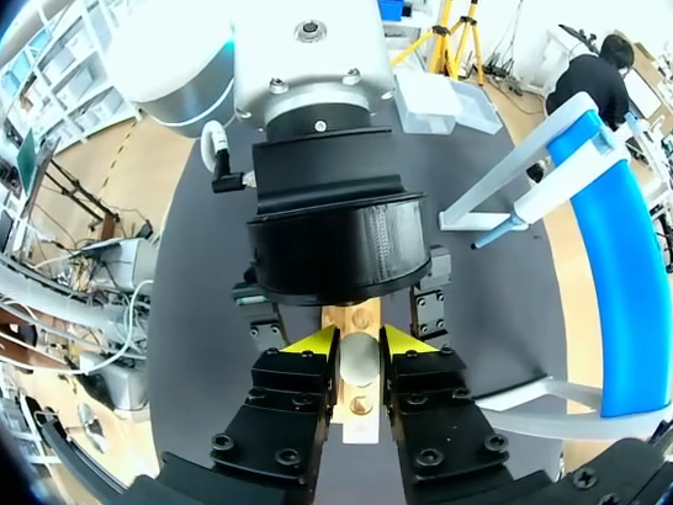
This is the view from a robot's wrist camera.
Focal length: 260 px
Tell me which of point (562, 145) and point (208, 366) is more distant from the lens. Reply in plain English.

Point (208, 366) lies farther out.

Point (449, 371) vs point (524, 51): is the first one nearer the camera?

yes

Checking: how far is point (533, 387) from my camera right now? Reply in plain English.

That's 261 mm.

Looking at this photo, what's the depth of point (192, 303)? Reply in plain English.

Approximately 354 mm.

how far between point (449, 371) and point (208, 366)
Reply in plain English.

Somewhere around 351 mm.

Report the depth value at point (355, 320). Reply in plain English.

Close to 256 mm.

